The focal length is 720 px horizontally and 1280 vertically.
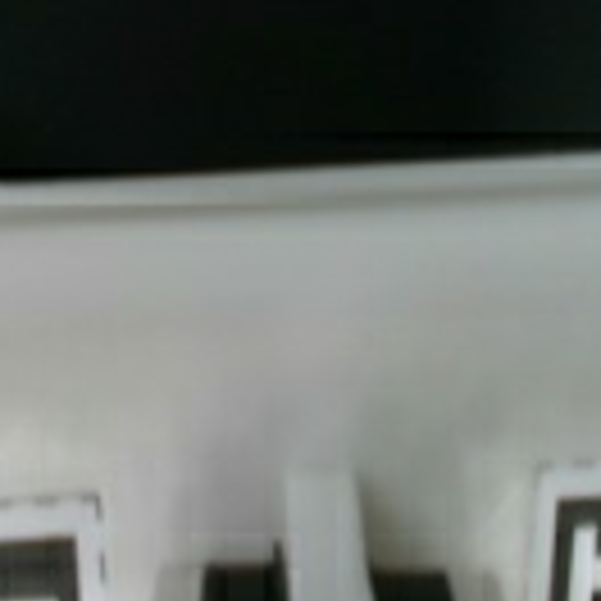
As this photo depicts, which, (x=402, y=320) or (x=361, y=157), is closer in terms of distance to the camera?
(x=402, y=320)

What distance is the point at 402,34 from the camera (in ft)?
0.454

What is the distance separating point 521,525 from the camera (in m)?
0.118

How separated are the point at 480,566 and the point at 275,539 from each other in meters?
0.033

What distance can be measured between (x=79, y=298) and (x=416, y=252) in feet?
0.162

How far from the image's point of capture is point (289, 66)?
13.7 centimetres

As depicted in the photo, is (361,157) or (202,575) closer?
(202,575)

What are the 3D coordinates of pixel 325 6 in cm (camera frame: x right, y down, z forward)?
(0.5, -3.1, 13.6)

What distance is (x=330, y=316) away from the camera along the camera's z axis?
0.107 meters

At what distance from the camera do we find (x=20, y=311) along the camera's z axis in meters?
0.103

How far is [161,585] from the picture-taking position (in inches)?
4.41

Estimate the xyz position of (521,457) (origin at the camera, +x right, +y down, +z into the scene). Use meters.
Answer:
(0.035, 0.014, 0.115)

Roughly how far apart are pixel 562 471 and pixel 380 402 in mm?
30

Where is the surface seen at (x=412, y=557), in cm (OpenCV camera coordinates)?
(1.8, 2.3, 11.8)

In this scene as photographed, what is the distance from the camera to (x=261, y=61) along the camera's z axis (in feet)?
0.447

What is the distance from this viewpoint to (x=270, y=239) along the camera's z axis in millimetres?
104

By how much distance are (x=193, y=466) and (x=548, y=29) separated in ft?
0.277

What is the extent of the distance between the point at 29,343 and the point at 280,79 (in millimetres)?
56

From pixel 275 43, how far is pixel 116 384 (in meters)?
0.051

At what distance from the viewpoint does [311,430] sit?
11.1 centimetres

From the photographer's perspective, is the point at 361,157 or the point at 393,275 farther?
the point at 361,157
